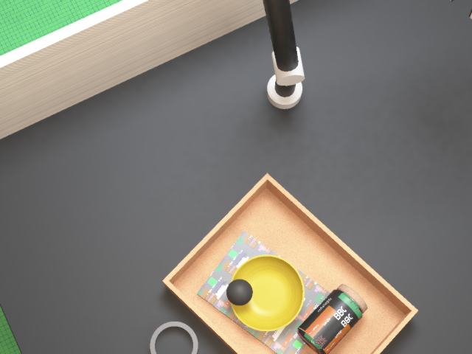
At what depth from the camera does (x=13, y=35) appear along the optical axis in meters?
2.76

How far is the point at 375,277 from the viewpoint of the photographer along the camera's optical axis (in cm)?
182.9

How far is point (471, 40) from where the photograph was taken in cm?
203.6

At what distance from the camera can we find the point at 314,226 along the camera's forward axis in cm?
188.9

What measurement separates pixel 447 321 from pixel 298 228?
13.85 inches

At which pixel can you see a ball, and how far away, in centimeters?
(239, 292), 180.7 centimeters

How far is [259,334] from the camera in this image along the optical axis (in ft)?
6.11

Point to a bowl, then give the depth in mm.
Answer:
(270,293), 1871 mm

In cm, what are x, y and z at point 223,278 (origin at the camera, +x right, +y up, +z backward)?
(-2.5, -20.5, -188.9)

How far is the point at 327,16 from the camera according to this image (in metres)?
2.05

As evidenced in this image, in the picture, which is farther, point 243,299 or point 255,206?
point 255,206

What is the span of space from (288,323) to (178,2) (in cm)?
65.4

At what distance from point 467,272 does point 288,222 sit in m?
0.38

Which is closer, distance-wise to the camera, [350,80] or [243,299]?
[243,299]

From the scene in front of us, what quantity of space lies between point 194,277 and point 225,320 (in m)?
0.11

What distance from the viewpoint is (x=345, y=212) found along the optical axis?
193.9 cm

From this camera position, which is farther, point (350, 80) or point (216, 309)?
point (350, 80)

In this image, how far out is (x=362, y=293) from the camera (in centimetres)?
189.3

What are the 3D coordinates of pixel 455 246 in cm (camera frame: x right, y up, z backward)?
(45.0, -14.3, -192.1)
